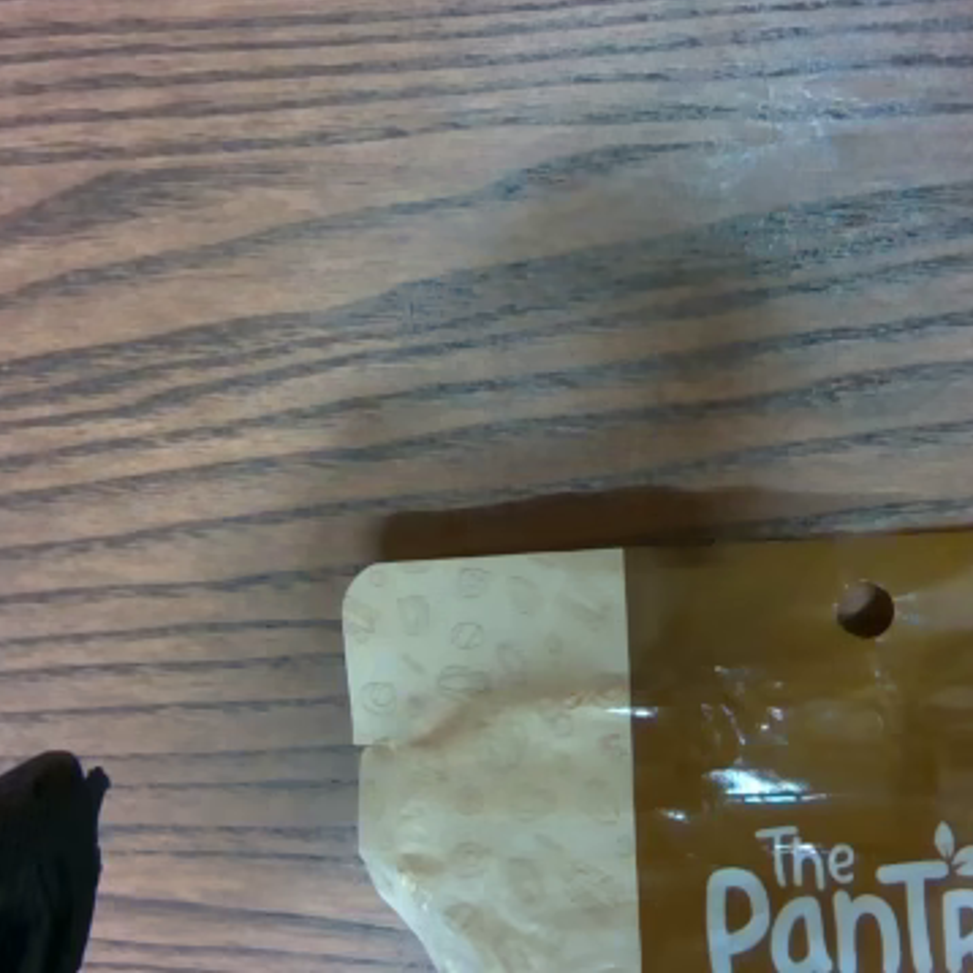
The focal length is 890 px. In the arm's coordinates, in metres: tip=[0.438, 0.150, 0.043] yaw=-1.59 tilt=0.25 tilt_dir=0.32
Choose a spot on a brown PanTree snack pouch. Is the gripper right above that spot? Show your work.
Brown PanTree snack pouch: pixel (675, 770)
Spot straight below the gripper: (581, 685)
Error right in the picture ≈ 0.013 m
Error up in the picture ≈ -0.010 m
Picture right, in the arm's axes = (cos(yaw), sin(yaw)) = (cos(-1.59), sin(-1.59)) = (-0.019, -1.000)
Picture up, in the arm's axes = (-sin(yaw), cos(yaw)) = (1.000, -0.019)
Move = error right × picture right + error up × picture up = 0.013 × (-0.019, -1.000) + (-0.010) × (1.000, -0.019) = (-0.010, -0.013) m
Target = tip + move = (0.438, 0.150) + (-0.010, -0.013) = (0.428, 0.137) m
Distance to move = √((-0.010)² + (-0.013)²) = 0.016 m
Lined up (within 0.02 m)? 0.016 < 0.02, so yes
